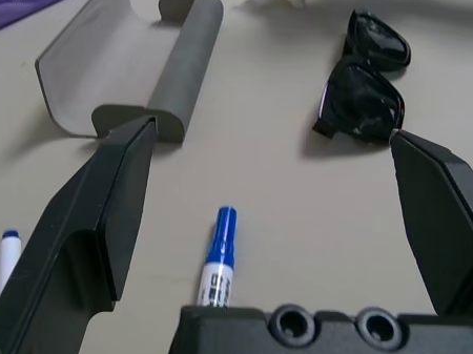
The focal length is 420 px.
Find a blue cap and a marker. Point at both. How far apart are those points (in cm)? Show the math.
Blue cap: at (222, 248), depth ~ 19.8 cm
Marker: at (214, 290), depth ~ 18.1 cm
Difference across the image ~ 1.3 cm
Depth difference = 19.8 - 18.1 = 1.7 cm
Straight-line distance = sqrt(difference across the image**2 + depth difference**2) = sqrt(1.3**2 + 1.7**2) = 2.1 cm
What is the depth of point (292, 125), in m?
0.28
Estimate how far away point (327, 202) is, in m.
0.23
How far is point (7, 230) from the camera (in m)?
0.21
